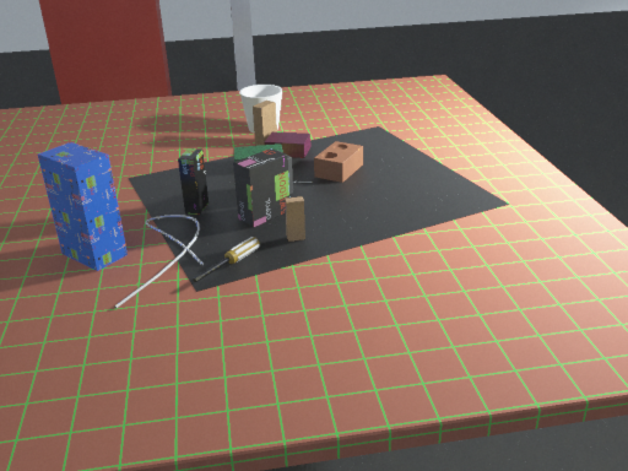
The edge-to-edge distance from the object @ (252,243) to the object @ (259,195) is 2.2 inches.
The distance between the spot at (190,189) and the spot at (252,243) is 6.4 inches.
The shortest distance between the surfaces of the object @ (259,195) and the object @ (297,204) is 2.3 inches.
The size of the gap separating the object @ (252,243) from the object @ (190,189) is 5.3 inches.
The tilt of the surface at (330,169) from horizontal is 90 deg.
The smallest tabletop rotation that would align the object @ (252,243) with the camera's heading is 38 deg.
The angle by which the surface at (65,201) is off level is 90 deg.
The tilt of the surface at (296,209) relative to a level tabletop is 90 deg.
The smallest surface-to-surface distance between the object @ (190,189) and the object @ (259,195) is 2.6 inches.
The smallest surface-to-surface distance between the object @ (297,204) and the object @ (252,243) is 1.7 inches.
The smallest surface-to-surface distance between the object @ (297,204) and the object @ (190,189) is 6.3 inches.
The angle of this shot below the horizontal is 30 deg.
